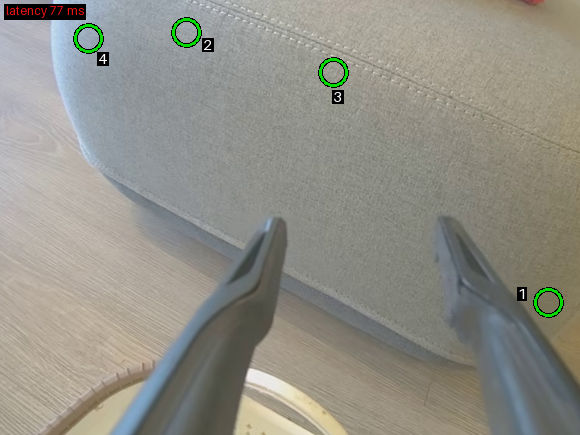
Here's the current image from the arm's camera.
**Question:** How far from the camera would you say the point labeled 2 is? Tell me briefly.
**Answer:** About 30.4 centimeters.

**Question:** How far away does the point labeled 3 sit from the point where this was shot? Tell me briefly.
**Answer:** 25.8 centimeters or so.

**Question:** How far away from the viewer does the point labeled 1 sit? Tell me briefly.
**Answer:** It's about 26.1 centimeters away.

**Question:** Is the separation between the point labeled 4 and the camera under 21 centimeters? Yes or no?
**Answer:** no

